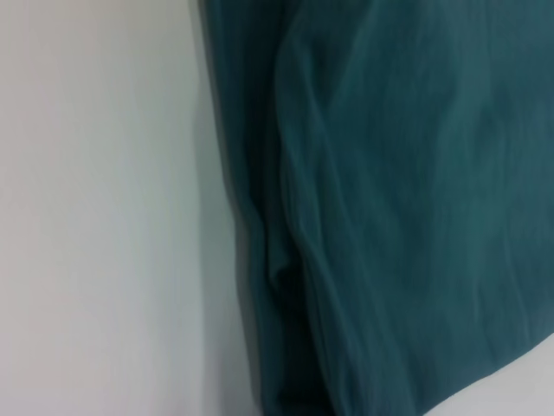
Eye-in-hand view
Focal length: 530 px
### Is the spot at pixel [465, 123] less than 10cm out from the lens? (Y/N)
N

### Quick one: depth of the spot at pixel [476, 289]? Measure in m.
About 0.263m from the camera.

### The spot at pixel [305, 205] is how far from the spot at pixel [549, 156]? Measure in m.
Looks like 0.220m.

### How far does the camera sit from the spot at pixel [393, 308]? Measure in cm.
Roughly 21.8cm from the viewpoint.

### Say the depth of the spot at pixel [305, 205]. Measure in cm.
Its depth is about 18.1cm.

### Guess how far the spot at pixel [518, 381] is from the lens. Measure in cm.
It's 29.5cm away.

